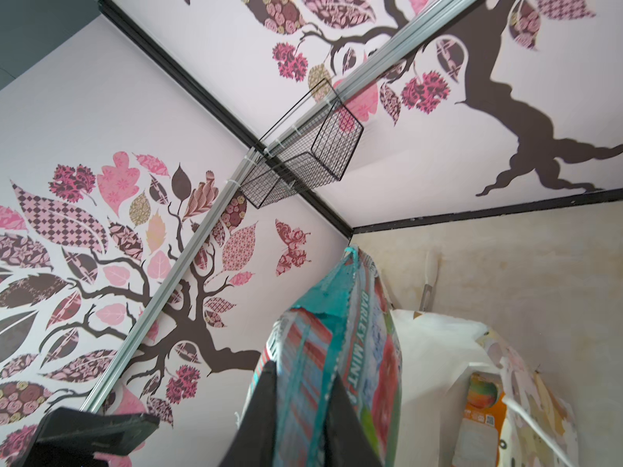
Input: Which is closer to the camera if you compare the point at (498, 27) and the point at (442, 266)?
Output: the point at (498, 27)
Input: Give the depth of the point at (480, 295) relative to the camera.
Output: 53.9 cm
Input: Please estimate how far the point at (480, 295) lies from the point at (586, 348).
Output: 15.5 cm
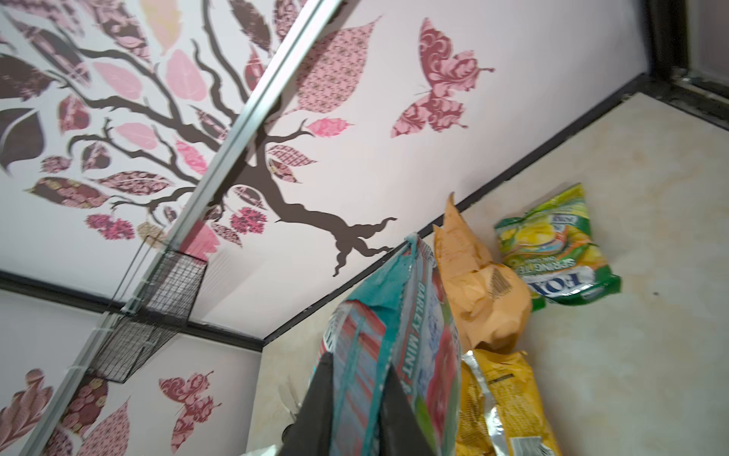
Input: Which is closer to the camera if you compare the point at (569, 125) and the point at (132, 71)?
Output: the point at (132, 71)
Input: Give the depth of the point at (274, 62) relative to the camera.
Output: 35.5 cm
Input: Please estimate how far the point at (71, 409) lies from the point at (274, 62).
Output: 85.3 cm
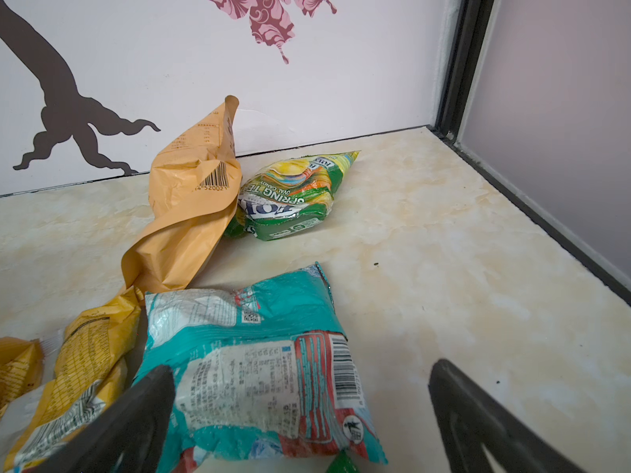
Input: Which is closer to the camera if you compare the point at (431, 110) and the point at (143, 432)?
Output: the point at (143, 432)
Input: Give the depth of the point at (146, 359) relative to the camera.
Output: 15.2 cm
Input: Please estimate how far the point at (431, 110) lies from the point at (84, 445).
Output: 54.6 cm
